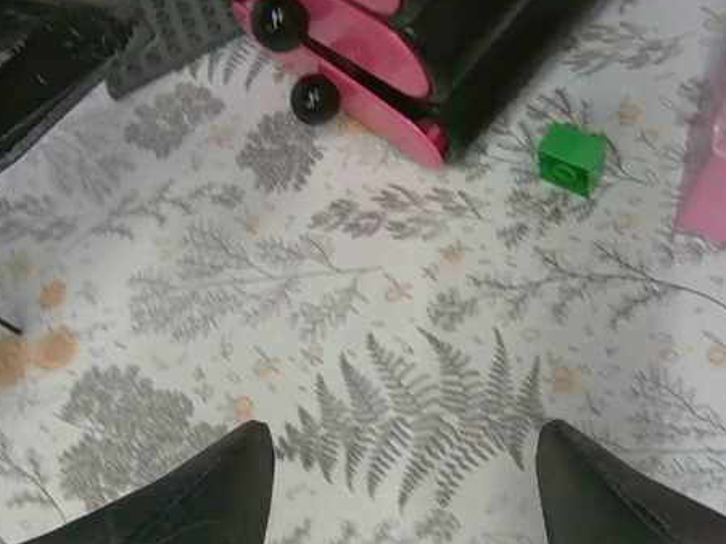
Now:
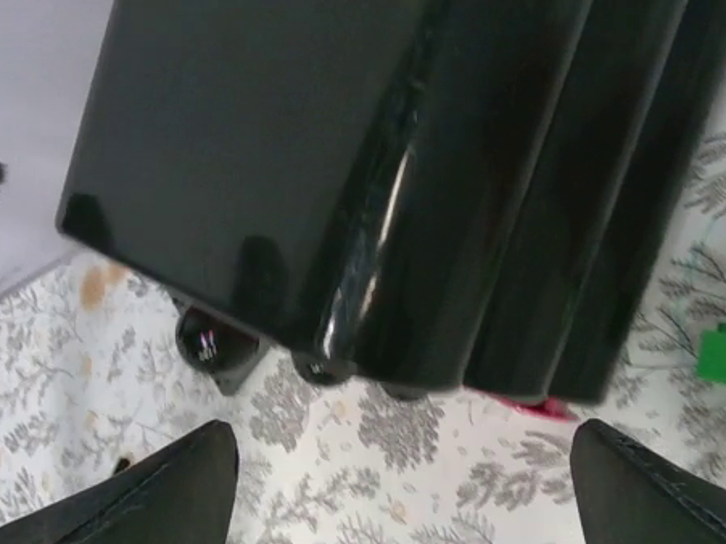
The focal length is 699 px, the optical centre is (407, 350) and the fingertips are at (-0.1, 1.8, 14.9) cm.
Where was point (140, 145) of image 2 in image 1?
out of view
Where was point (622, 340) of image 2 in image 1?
[482, 130]
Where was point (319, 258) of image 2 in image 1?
out of view
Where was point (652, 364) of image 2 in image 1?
[501, 157]
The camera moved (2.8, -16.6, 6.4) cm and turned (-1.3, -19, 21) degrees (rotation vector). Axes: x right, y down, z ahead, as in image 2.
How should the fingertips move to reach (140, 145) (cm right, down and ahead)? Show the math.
Match in image 1: out of view, so can't triangulate
Estimated depth: about 24.2 cm
Right of the camera = (x - centre x) * depth / focal length = (140 - 407) * 24.2 / 699 = -9.2 cm
Down from the camera = (y - centre y) * depth / focal length = (145 - 350) * 24.2 / 699 = -7.1 cm
Offset = (right, down, depth) - fingertips = (-9.2, -7.1, 24.2) - (-0.1, 1.8, 14.9) = (-9.1, -8.9, 9.3) cm
Is that point where the fingertips would close? no
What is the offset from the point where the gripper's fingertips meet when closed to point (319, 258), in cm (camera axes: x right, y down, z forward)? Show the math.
Match in image 1: out of view, so can't triangulate
Estimated depth: about 18.6 cm
Right of the camera = (x - centre x) * depth / focal length = (319 - 407) * 18.6 / 699 = -2.3 cm
Down from the camera = (y - centre y) * depth / focal length = (258 - 350) * 18.6 / 699 = -2.4 cm
Offset = (right, down, depth) - fingertips = (-2.3, -2.4, 18.6) - (-0.1, 1.8, 14.9) = (-2.2, -4.2, 3.7) cm
Is that point where the fingertips would close? no
